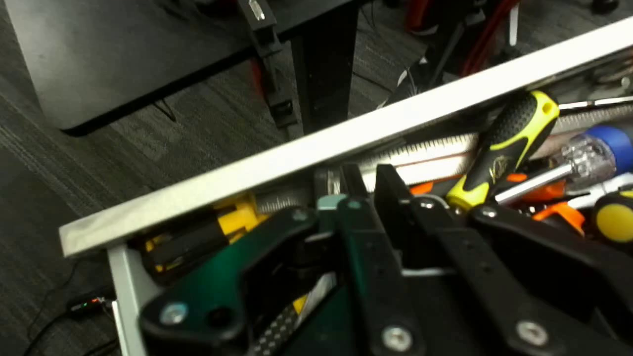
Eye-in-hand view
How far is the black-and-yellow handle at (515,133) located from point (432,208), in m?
approx 0.104 m
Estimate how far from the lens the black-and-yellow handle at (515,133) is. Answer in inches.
Approximately 7.7 in.
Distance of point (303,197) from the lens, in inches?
Maybe 8.3 in.
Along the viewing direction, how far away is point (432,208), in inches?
Point (432,208) sits about 4.9 in away.
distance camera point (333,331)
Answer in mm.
Close to 72 mm.
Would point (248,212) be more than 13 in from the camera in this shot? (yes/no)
no
